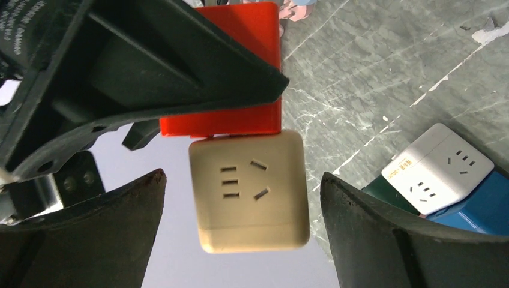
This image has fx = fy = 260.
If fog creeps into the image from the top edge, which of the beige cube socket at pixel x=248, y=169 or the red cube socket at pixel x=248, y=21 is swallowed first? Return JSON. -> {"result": "the red cube socket"}
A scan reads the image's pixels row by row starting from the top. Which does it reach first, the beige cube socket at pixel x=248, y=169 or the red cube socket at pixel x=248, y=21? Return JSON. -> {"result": "the red cube socket"}
